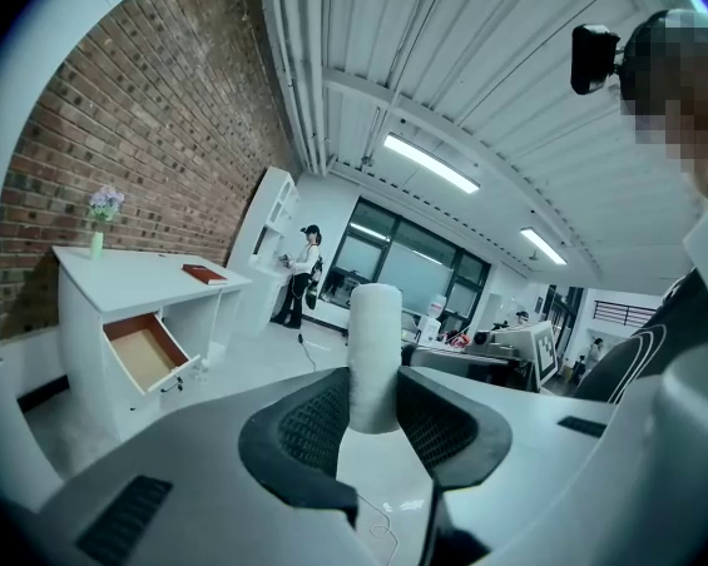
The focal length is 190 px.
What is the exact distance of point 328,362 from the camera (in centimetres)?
232.2

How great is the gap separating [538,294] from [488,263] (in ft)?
7.190

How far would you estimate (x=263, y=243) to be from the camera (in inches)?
108.74

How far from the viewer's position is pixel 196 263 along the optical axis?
4.219ft

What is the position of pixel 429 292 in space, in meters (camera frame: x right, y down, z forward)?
(1.733, 0.225, 4.144)

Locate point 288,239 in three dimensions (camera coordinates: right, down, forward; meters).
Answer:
(-1.239, -0.811, 3.453)

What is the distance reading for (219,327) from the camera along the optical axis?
155.5 cm

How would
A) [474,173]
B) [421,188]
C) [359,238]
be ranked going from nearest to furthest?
[474,173] < [421,188] < [359,238]

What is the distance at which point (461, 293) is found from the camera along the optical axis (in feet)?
14.058

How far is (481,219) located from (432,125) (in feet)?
8.111

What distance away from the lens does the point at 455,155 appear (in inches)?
76.89

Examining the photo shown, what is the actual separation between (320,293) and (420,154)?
302.3 centimetres

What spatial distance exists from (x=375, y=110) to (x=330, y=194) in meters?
1.867

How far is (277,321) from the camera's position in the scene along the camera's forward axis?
2927 millimetres

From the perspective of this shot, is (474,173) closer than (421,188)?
Yes

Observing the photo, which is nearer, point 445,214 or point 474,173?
point 474,173

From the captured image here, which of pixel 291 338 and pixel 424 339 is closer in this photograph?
pixel 291 338

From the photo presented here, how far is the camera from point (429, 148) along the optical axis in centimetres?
205.3

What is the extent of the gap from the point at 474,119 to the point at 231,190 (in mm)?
2600

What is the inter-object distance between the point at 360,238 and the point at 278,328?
93.92 inches

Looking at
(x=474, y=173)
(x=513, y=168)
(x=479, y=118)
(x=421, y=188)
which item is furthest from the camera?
(x=421, y=188)

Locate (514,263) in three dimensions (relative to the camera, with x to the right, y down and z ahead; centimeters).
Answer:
(423.6, -49.5, 398.7)

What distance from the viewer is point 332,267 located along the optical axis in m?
3.888
